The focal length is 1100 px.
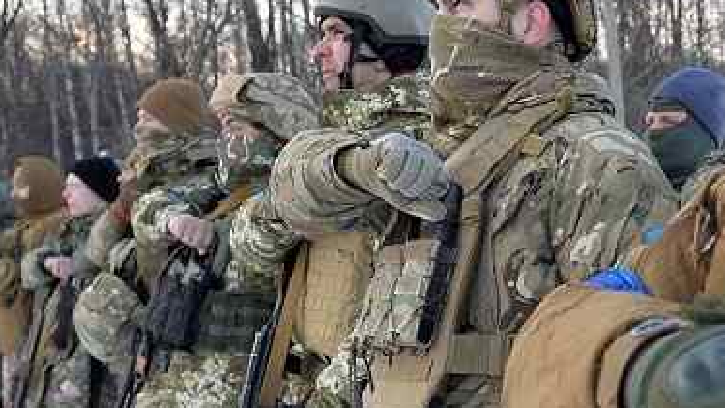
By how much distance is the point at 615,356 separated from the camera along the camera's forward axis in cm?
116

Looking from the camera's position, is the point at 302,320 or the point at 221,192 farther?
the point at 221,192

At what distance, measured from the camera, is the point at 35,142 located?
24.3m

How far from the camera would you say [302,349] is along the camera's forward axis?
11.5 ft

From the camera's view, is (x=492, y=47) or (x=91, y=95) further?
(x=91, y=95)

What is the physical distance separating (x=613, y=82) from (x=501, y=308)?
28.2 ft

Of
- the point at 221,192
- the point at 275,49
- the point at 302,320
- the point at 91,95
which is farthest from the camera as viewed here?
the point at 91,95

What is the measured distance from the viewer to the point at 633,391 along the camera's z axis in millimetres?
1103

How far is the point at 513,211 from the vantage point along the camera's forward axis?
7.64 ft

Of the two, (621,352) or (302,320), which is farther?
(302,320)

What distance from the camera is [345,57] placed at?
3.49 meters

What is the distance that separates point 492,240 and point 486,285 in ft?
0.32

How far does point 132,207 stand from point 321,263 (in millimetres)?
1599

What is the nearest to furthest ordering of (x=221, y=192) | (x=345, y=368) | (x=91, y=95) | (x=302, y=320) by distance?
(x=345, y=368)
(x=302, y=320)
(x=221, y=192)
(x=91, y=95)

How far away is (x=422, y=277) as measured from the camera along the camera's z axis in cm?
234

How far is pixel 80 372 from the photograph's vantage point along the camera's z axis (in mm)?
5802

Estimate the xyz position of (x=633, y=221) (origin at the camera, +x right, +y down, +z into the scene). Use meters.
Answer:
(0.55, 0.04, 2.21)

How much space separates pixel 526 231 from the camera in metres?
2.32

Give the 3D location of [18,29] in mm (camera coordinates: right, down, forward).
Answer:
(-7184, -3630, 23614)

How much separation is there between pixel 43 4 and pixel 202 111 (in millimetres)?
20291

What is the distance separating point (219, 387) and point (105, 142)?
20198mm

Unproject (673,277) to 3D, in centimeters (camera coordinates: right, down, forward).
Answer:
(43, 10, 149)

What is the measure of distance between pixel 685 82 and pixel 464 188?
2.32 metres
